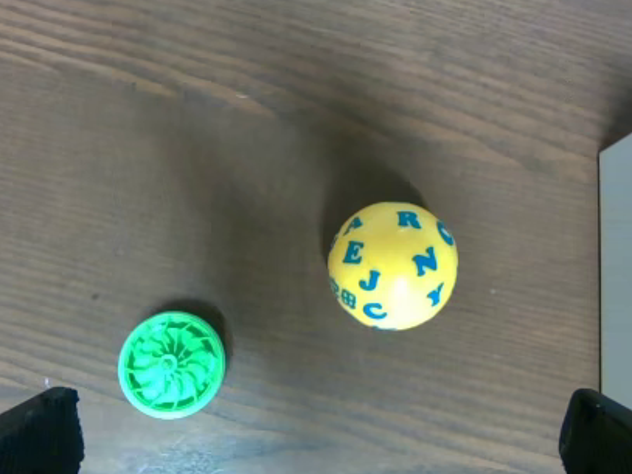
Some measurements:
How far into the scene is the spot at (x=494, y=227), counting from the camera? 12.2 inches
What's the z-distance of the spot at (x=3, y=90) from the camera? 11.8 inches
What distance is the spot at (x=316, y=471) from the camera at? 10.5 inches
